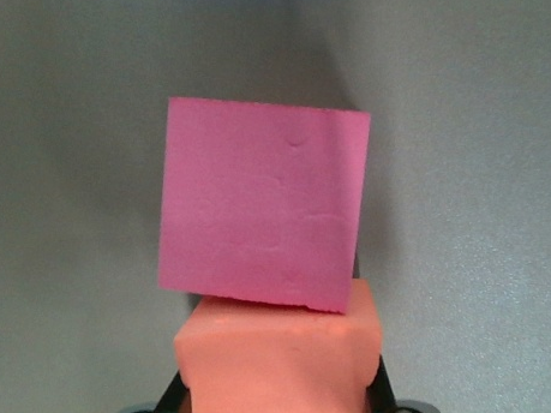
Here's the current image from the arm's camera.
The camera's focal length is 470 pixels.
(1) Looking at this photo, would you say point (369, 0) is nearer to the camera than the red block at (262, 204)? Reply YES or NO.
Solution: NO
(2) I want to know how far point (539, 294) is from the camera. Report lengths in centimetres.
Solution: The camera is 18.0 centimetres from point (539, 294).
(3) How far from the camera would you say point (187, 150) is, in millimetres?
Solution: Looks like 138 millimetres.
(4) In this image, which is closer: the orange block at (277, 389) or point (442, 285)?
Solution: That would be the orange block at (277, 389).
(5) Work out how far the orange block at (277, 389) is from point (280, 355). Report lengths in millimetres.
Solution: I'd say 11 millimetres.
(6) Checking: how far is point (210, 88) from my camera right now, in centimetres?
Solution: Estimated at 19.8 centimetres.
